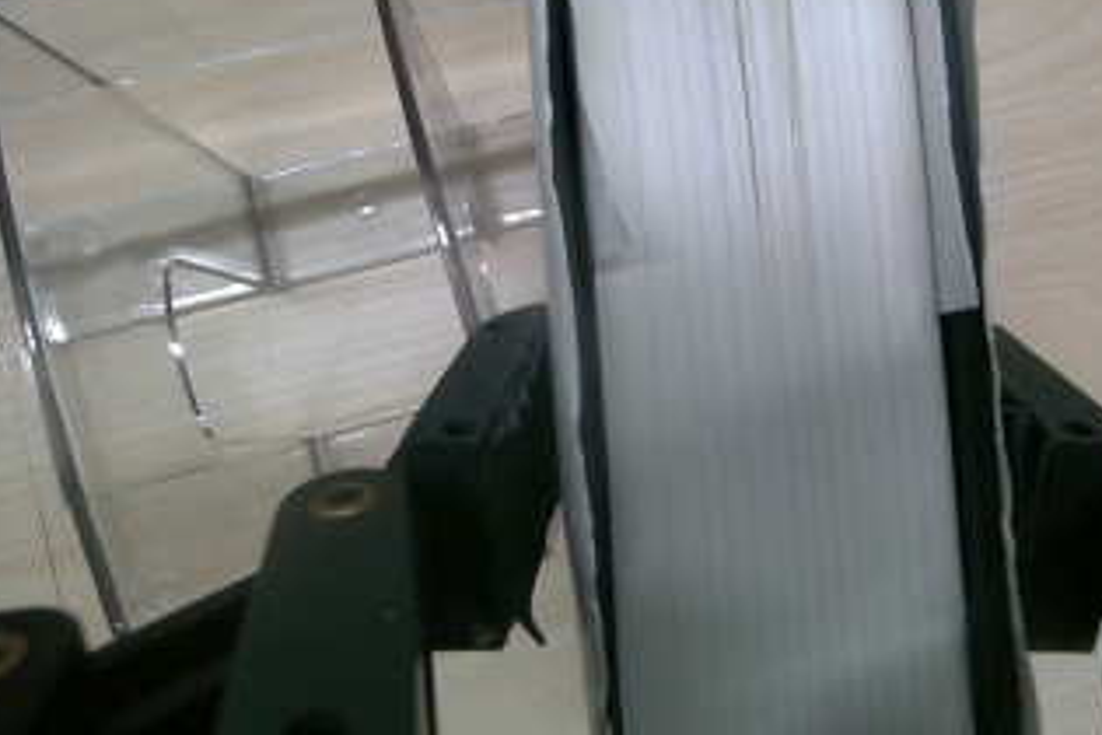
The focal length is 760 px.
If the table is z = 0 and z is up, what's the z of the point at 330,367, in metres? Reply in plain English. It's 0.000 m up.
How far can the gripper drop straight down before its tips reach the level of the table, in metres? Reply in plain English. I'd estimate 0.170 m.
